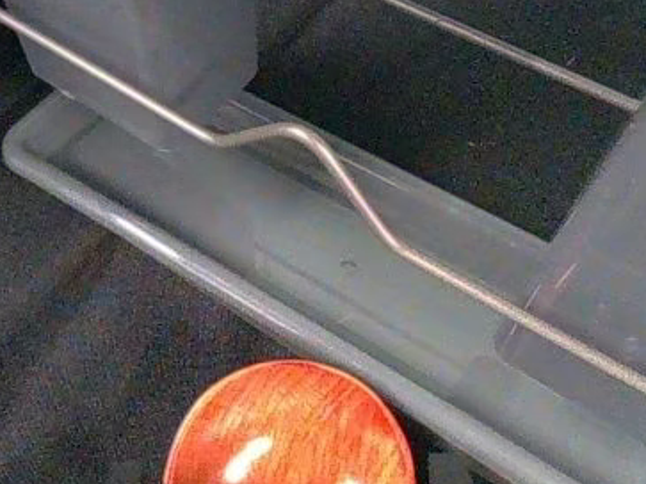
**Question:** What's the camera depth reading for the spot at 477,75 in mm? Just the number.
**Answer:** 272

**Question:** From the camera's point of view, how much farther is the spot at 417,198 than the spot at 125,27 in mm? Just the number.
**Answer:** 71

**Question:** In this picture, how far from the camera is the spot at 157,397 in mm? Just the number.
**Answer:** 199

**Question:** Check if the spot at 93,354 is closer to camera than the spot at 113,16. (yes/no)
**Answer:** No

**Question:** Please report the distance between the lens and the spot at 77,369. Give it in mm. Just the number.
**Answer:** 201

